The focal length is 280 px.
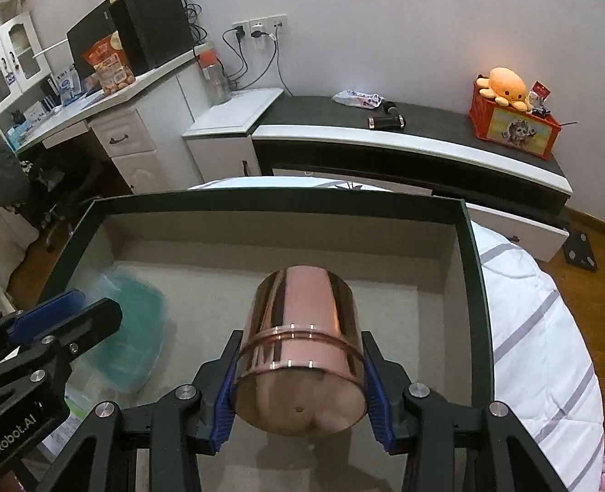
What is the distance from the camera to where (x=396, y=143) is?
80.2cm

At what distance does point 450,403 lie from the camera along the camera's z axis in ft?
0.23

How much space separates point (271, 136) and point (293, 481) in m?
0.95

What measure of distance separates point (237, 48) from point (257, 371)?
1.31 metres

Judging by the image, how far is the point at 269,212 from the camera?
6.96 inches

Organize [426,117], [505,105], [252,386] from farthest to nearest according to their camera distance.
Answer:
[426,117] > [505,105] > [252,386]

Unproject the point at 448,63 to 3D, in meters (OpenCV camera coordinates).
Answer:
(0.551, -0.707, 0.801)

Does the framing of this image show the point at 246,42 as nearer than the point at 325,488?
No

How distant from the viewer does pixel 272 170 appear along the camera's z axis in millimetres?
1039

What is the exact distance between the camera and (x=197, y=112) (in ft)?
3.41

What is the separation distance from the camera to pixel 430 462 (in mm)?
45

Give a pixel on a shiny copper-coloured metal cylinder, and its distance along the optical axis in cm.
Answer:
(301, 348), 7.9 cm

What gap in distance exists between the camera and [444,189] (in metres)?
0.83

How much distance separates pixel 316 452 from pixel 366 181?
0.89 meters

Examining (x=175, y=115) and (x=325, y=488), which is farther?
(x=175, y=115)

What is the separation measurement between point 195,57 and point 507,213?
1.33 metres

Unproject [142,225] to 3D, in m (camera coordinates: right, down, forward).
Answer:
(-0.131, -0.019, 0.206)

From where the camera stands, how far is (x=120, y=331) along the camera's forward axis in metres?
0.13
